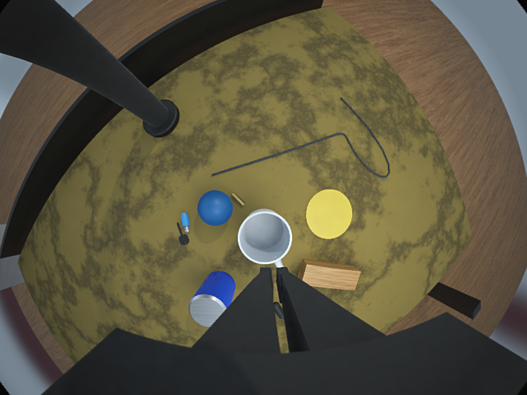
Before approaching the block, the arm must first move 12 cm to the right and 8 cm down.
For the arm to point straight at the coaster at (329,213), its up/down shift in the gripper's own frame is 3 cm up.
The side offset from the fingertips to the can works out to 9 cm to the left.
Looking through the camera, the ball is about 33 cm away.
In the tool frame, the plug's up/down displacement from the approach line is 2 cm up.
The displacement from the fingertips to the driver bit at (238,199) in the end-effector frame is 6 cm to the left, 6 cm up and 23 cm forward.
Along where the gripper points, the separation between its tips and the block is 20 cm.
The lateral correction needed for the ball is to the left.
